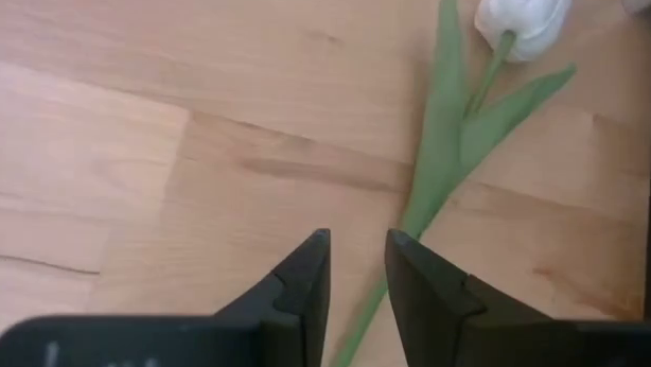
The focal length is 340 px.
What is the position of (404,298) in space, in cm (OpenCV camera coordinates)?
(2.0, 2.9, 8.6)

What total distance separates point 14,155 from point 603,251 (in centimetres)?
25.0

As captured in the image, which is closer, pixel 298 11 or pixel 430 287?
pixel 430 287

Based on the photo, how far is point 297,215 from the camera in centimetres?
13.8

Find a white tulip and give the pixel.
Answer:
(520, 18)

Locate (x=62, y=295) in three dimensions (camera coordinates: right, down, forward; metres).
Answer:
(-0.095, 0.040, 0.122)

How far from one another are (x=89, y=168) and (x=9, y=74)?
0.151 feet

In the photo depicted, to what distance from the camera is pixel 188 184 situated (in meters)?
0.133

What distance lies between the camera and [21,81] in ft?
0.419

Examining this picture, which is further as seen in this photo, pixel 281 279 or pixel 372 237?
pixel 372 237

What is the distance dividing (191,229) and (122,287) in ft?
0.104

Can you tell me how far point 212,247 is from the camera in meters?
0.131

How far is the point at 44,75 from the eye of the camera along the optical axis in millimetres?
129

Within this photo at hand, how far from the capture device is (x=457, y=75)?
0.502 ft

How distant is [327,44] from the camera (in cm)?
14.8

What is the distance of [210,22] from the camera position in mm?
141

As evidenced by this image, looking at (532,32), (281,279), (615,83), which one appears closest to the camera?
(281,279)
